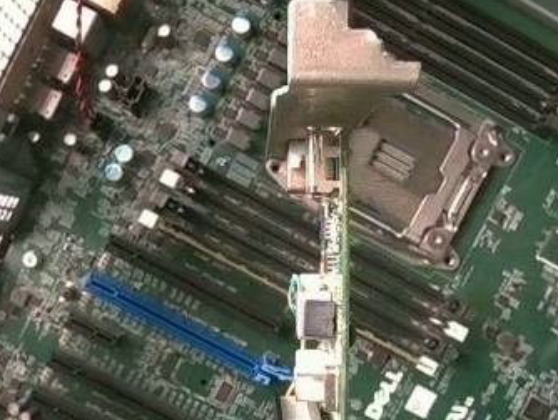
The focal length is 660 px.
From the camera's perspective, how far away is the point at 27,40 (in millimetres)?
282

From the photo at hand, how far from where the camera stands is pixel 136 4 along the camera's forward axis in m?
0.315

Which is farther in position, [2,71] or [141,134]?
[141,134]

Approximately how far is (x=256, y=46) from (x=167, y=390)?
167mm

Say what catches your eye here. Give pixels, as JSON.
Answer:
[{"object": "gpu", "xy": [319, 322]}]

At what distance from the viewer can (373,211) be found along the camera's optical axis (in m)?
0.313

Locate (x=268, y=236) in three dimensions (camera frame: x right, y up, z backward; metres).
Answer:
(-0.005, -0.013, -0.310)

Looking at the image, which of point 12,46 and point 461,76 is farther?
point 461,76

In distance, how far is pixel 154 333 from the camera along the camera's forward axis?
0.308 meters

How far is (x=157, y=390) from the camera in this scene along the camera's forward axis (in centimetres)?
30.6

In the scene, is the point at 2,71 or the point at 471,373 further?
the point at 471,373

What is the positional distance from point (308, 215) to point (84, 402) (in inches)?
5.47

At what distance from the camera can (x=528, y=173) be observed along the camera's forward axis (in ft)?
1.049

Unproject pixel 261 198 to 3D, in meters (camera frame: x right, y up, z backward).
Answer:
(-0.008, 0.005, -0.310)

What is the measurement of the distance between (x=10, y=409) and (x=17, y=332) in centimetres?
3.6

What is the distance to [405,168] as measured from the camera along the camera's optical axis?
31.5cm

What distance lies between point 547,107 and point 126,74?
0.196 metres

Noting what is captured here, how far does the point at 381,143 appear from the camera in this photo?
31.6 centimetres
